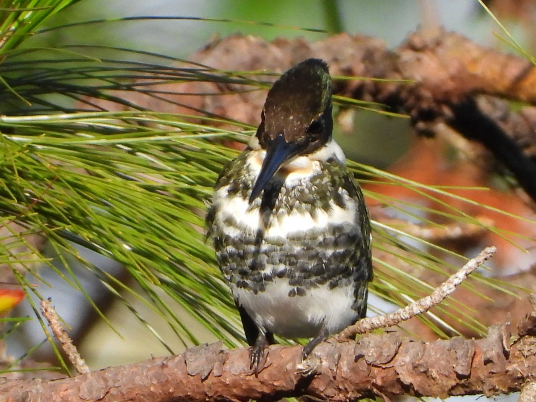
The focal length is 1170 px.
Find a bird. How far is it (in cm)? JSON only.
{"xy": [294, 221], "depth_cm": 49.7}
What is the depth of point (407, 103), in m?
0.638
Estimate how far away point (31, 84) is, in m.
0.476
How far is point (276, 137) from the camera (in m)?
0.490
